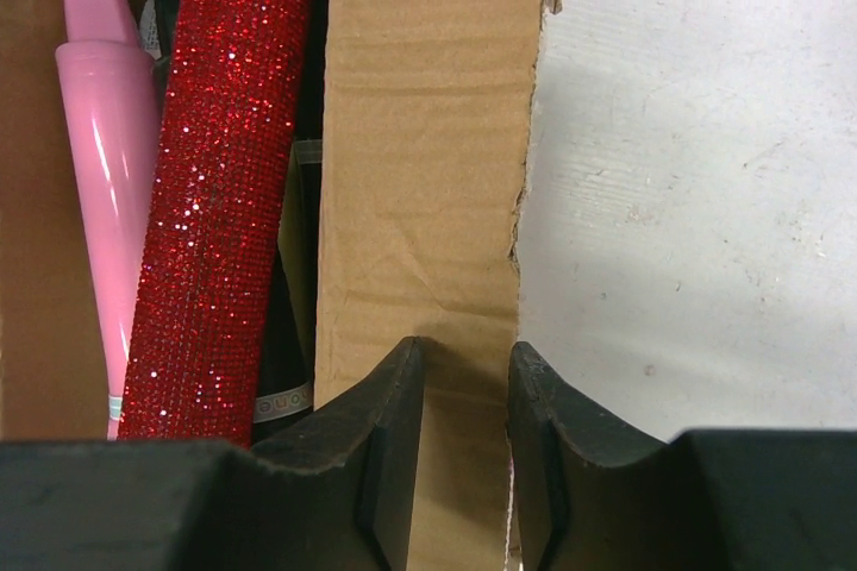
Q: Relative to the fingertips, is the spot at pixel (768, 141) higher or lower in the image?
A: higher
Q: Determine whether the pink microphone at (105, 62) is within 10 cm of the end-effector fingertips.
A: nope
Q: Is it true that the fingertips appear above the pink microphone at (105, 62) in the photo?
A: nope
